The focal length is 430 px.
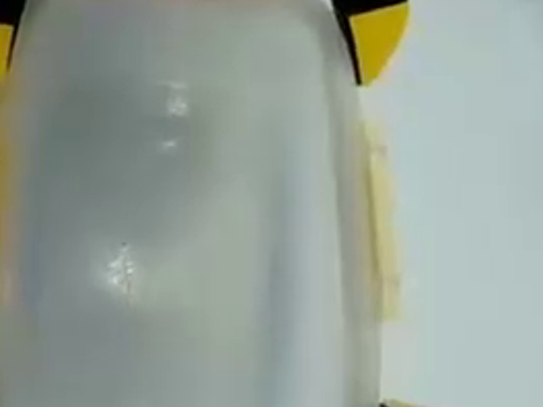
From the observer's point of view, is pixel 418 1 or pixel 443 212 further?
pixel 418 1

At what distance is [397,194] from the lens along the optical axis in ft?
0.730

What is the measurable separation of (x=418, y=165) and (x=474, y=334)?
0.324 ft

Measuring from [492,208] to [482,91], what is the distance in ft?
0.288

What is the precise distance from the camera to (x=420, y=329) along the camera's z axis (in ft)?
0.679

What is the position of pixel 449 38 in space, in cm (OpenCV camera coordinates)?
(13.6, -11.8, 28.6)

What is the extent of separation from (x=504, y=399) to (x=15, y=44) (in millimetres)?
306

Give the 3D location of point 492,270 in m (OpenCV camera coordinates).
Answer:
(0.136, 0.038, 0.238)

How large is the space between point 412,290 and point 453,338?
0.130ft

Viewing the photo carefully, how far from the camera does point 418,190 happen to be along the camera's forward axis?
22.9cm

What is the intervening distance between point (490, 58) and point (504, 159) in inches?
3.46

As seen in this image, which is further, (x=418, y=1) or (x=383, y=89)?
(x=418, y=1)

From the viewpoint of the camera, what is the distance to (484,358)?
0.220 metres

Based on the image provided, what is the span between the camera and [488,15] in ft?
1.067

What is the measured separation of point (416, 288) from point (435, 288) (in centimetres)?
1.3

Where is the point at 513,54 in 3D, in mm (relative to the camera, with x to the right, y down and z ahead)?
(216, -126, 321)

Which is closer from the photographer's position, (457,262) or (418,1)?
(457,262)

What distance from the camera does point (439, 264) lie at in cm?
22.2

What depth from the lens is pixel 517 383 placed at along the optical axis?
228 mm

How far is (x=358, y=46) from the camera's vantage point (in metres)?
0.134

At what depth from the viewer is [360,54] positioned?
0.137 meters
